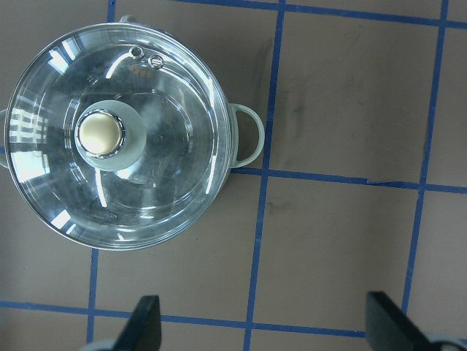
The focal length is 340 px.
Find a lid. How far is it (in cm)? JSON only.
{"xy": [168, 146], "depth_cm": 40.9}
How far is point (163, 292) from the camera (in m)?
0.517
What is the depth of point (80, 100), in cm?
40.0
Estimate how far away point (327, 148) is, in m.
0.501
